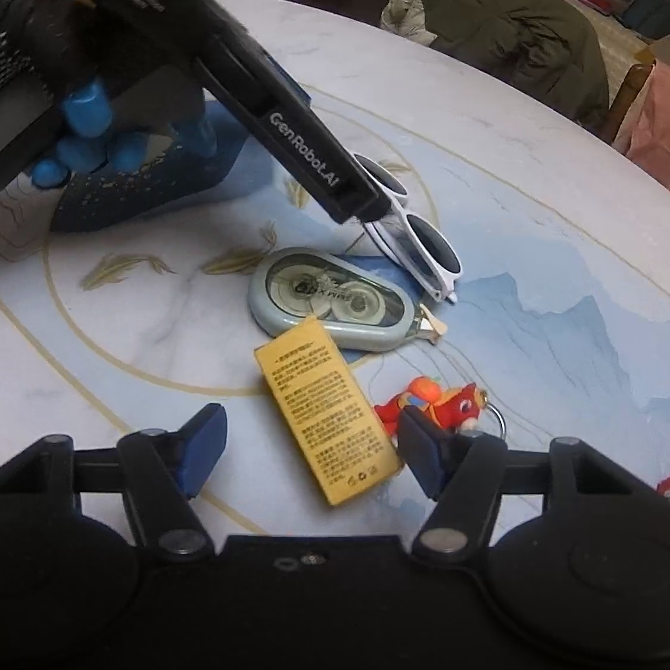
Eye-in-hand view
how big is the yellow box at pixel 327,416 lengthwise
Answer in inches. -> 2.9
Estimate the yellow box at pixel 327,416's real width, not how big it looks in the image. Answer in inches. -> 1.3
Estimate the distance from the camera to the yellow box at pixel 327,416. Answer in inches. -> 6.6
